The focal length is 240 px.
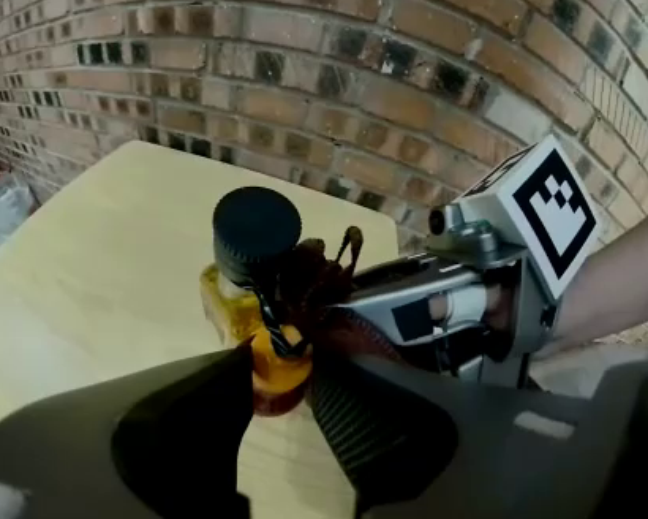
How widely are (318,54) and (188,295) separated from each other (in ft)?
1.221

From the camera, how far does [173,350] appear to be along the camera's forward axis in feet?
0.705

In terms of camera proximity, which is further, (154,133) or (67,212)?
(154,133)

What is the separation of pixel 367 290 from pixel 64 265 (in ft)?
1.224

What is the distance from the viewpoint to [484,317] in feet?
0.423

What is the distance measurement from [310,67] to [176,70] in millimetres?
242

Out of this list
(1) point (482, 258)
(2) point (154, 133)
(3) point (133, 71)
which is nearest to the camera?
(1) point (482, 258)

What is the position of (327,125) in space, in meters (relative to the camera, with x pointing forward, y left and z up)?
(0.353, -0.012, 0.215)

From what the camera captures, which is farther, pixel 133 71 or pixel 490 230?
pixel 133 71

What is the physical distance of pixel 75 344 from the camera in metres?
0.170

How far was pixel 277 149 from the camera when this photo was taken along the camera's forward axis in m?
0.396

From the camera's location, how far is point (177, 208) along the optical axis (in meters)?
0.325

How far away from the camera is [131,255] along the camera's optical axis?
0.254 m

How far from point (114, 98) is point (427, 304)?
25.64 inches

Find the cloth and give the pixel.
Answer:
(327, 285)

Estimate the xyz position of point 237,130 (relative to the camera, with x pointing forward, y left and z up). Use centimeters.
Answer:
(37.4, 15.0, 23.5)

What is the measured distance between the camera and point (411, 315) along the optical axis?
12.6cm

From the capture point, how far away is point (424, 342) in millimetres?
130
